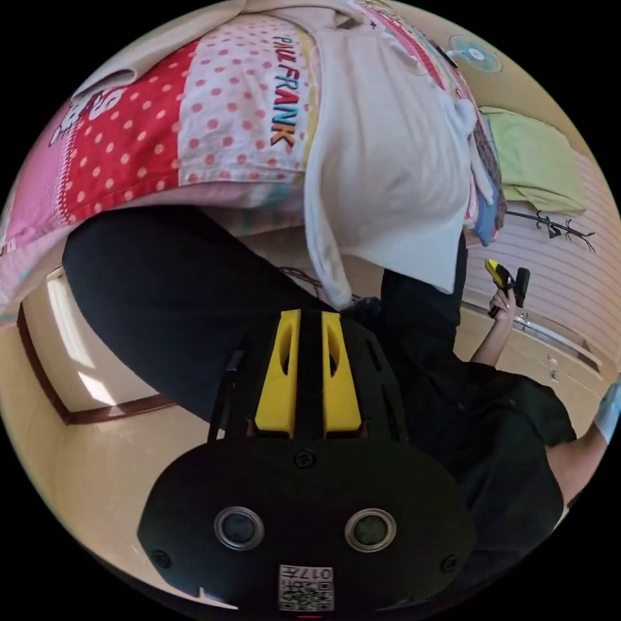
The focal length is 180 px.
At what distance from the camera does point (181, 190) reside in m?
0.128

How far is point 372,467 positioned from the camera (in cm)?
4.3

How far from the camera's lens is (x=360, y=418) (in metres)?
0.064

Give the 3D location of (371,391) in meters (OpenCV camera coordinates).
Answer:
(0.025, 0.032, 0.074)

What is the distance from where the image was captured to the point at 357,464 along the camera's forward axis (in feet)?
0.144

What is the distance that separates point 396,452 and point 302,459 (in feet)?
0.100

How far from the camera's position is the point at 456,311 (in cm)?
40.3

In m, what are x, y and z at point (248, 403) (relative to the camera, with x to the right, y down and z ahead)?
(-0.027, 0.035, 0.067)

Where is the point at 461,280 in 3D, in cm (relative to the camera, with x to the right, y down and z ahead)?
(41.3, -10.3, 40.6)

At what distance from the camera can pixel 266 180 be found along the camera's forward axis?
0.169 metres

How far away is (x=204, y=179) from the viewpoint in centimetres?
13.2

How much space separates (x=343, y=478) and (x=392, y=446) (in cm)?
1.9

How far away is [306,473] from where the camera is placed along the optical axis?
4.2 cm

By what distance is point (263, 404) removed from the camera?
0.067 metres
